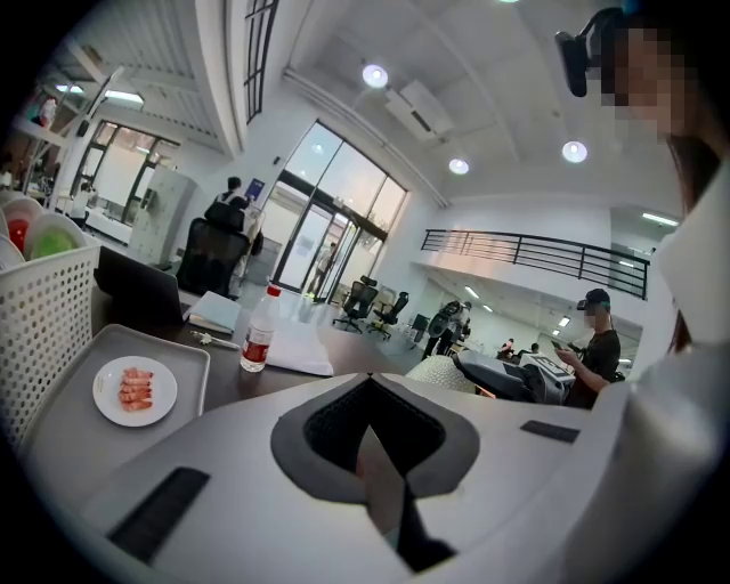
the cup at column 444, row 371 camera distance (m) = 0.15
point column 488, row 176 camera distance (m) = 3.71
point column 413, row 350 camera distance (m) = 4.21
